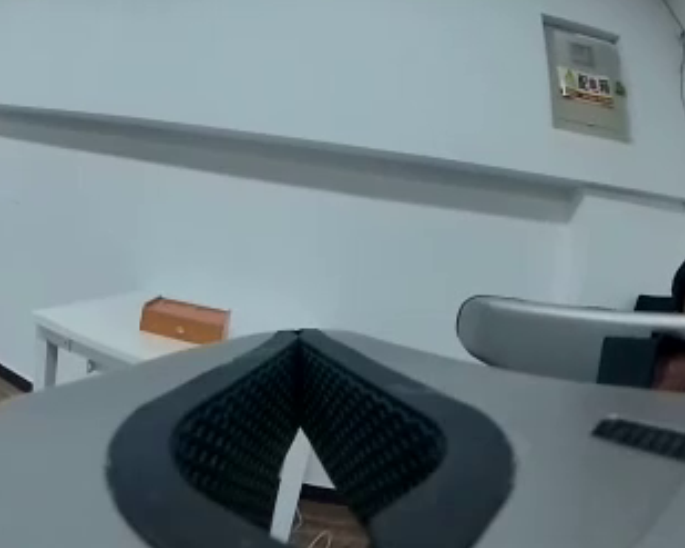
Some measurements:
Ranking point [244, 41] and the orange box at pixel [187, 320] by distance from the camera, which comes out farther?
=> Point [244, 41].
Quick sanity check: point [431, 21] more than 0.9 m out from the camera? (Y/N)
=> Y.
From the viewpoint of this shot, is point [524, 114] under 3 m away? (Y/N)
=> Y.
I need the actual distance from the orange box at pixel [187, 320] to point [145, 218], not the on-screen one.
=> About 0.69 m.
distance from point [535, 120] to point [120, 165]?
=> About 1.88 m.
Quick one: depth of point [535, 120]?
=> About 1.20 m.
